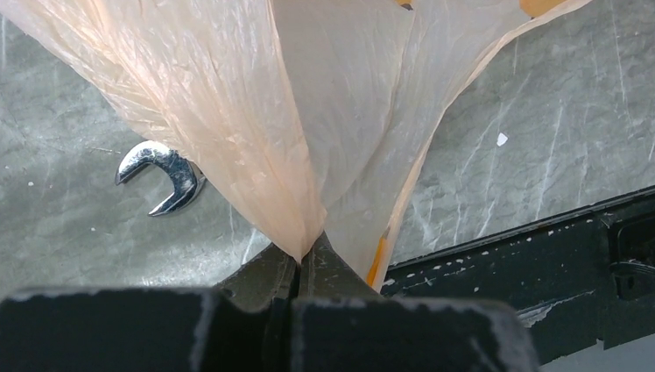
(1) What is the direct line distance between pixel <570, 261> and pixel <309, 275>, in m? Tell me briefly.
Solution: Approximately 0.314 metres.
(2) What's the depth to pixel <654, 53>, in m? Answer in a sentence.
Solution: Its depth is about 0.310 metres.
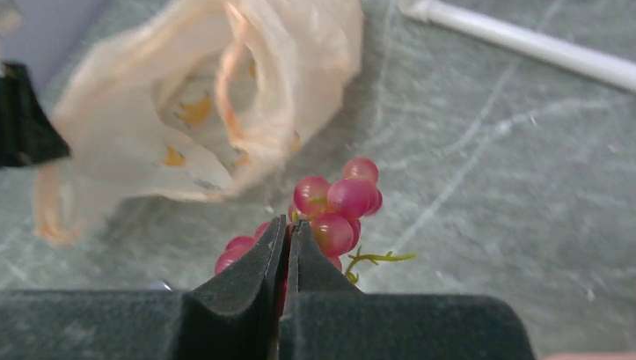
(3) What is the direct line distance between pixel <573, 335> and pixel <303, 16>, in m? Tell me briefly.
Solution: Approximately 0.418 metres.
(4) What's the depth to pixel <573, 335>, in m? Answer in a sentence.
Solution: Its depth is about 0.339 metres.
